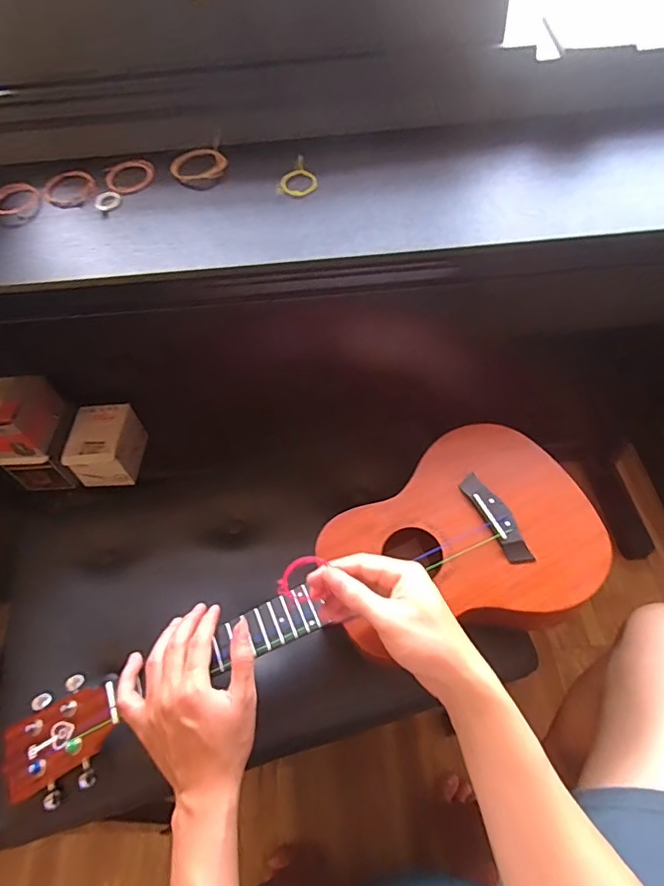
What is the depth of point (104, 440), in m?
1.106
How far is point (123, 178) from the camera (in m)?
0.589
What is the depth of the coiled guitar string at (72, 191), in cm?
58.9
